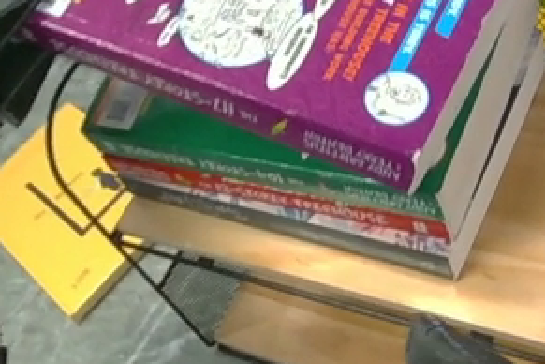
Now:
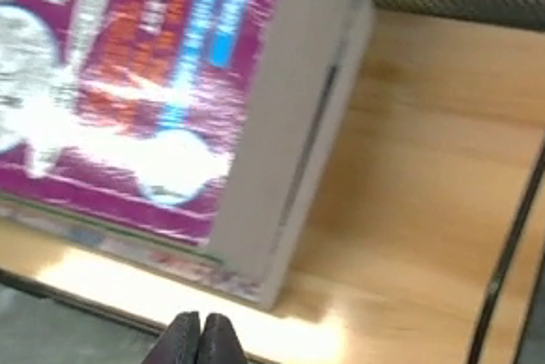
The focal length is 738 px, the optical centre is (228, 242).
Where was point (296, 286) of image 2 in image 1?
[479, 261]
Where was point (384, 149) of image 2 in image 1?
out of view
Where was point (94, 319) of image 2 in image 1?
out of view
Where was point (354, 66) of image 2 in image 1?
[531, 90]
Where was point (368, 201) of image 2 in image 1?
[542, 195]
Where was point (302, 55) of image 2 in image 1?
[497, 53]
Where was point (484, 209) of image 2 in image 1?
out of view
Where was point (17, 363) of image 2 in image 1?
out of view
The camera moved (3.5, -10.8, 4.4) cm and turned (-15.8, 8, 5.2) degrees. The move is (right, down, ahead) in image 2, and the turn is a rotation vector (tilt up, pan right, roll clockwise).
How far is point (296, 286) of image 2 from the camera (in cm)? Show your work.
Same point in image 1: (479, 261)
Lens distortion: small
Corrected for the turn = (479, 261) rotated by (15.8, -8, -5.2) degrees = (366, 38)
Parallax in y = 38 - 286 = -248 px
Pixels from centre = 38 - 242 = -204 px
Depth = (focal length · move down - pixels from centre · move ahead) / parallax = (738 · (-10.8) - (-204) · 4.4) / (-248) = (-7970.4 - (-897.6)) / (-248) = -7072.8 / (-248) = 28.5 cm
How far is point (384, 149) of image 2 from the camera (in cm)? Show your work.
Same point in image 1: out of view, so can't triangulate
Estimated depth ≈ 28.8 cm
